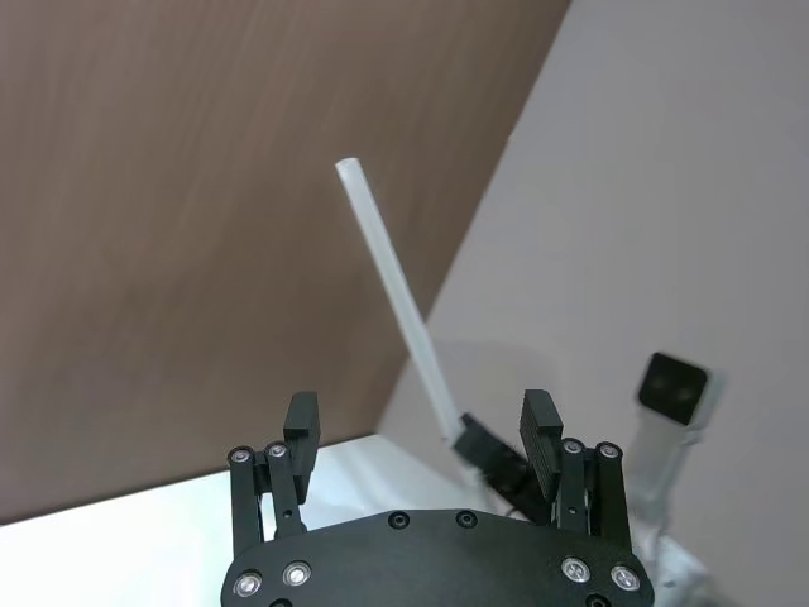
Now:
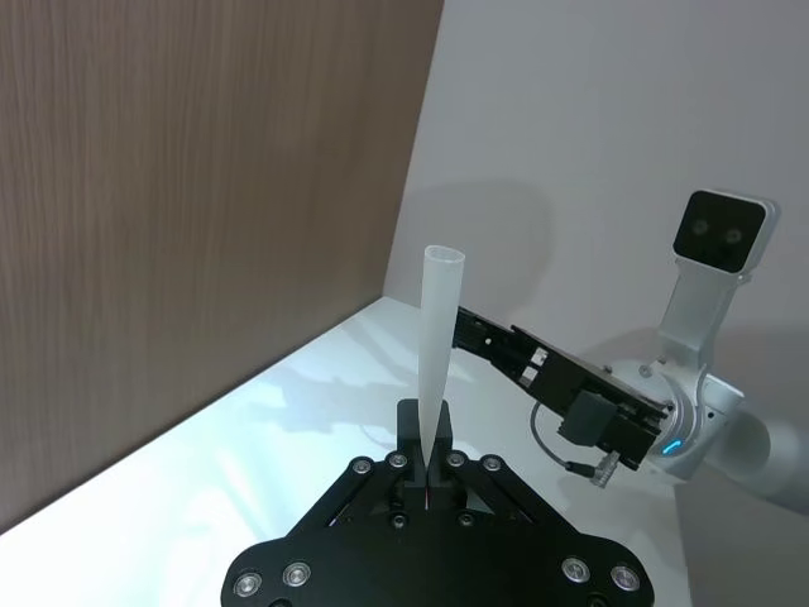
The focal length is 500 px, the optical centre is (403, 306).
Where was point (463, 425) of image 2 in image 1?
hidden
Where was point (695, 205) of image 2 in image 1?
[655, 364]
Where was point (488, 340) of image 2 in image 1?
moved
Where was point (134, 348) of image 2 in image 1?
[144, 400]
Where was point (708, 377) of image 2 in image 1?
[667, 541]
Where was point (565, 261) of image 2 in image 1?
hidden
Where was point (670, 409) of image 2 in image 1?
hidden
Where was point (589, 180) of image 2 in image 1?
[588, 362]
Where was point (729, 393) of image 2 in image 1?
[690, 565]
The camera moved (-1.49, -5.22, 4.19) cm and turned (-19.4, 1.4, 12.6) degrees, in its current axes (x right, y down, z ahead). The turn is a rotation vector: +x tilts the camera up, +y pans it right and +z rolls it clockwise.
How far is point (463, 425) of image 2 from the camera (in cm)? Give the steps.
Match in image 1: hidden, so can't triangulate
Depth: about 60.6 cm
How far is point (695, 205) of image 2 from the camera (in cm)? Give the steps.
Match in image 1: (655, 364)
Lens distortion: small
With the camera's turn undone = (655, 364) rotated by (19.4, -1.4, -12.6) degrees = (637, 137)
Shift in y = 137 - 205 = -68 px
Pixels from centre = 137 - 306 = -169 px
Depth = (focal length * move down - pixels from centre * move ahead) / shift = (500 * (-5.22) - (-169) * 4.19) / (-68) = (-2610 - (-708.11)) / (-68) = -1901.89 / (-68) = 28.0 cm
